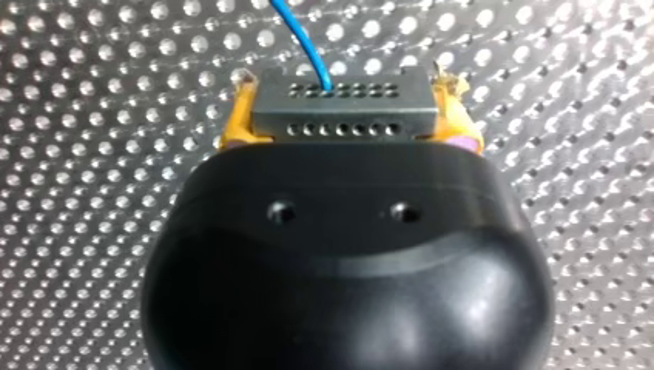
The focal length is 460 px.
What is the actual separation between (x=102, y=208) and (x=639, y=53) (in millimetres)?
351

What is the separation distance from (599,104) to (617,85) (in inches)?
0.50

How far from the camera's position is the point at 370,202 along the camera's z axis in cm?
7.4

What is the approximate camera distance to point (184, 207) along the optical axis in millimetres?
80

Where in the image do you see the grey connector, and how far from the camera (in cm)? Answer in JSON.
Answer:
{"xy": [344, 128], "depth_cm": 12.5}

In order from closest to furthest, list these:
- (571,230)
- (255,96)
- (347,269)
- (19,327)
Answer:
(347,269) → (255,96) → (571,230) → (19,327)

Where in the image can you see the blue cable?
[307, 42]

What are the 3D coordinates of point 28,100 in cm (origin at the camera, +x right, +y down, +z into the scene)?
(-19.6, -5.8, 30.5)

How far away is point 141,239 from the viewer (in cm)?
34.3

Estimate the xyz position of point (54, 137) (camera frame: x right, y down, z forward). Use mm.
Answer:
(-184, -35, 315)

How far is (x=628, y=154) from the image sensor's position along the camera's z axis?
0.269 m

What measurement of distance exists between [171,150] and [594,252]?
0.283m

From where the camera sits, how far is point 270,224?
0.071m

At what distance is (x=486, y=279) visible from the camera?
6.6 cm

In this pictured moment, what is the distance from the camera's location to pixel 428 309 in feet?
0.210

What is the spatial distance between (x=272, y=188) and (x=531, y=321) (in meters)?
0.046

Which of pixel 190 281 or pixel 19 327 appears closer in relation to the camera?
pixel 190 281

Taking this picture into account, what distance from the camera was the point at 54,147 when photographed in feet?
1.055

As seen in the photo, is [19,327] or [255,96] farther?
[19,327]
